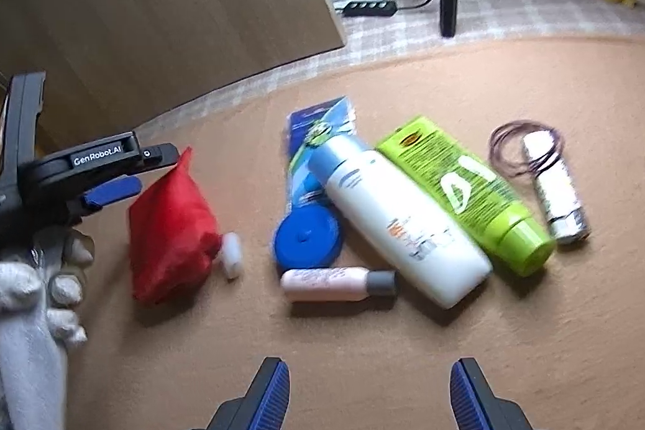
Question: distance camera the white bottle located at (381, 202)
[cm] Number only.
Answer: 23.1

Question: Give me the depth of the green packet located at (467, 188). [cm] Number only.
Answer: 23.4

Question: Estimate depth: the blue packet located at (315, 123). [cm] Number only.
Answer: 31.0

Question: How wide should I open the fingers to get around the white bottle located at (381, 202)? [cm] Number only.
Answer: 4.5

Question: Distance, the green packet located at (467, 188) to the white bottle located at (381, 202)? [cm] Number only.
Answer: 5.6

